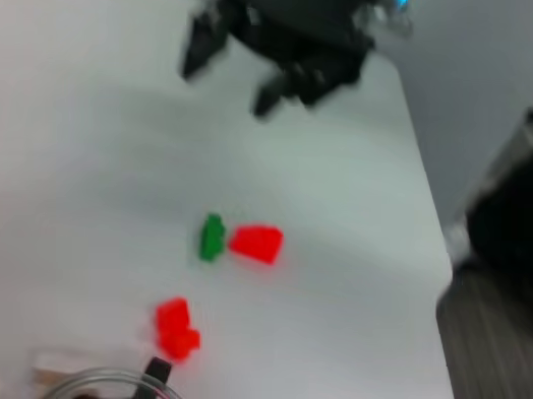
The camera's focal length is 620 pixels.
Input: For a 46 mm opening, is the red block located at (256, 242) narrow enough? Yes or no?
Output: Yes
Input: Before I do anything, I need to know how wide the green block located at (212, 246) is. A rough figure will do.
Output: 16 mm
Input: What length does the green block located at (212, 246) have? A rough figure will do.
Output: 32 mm
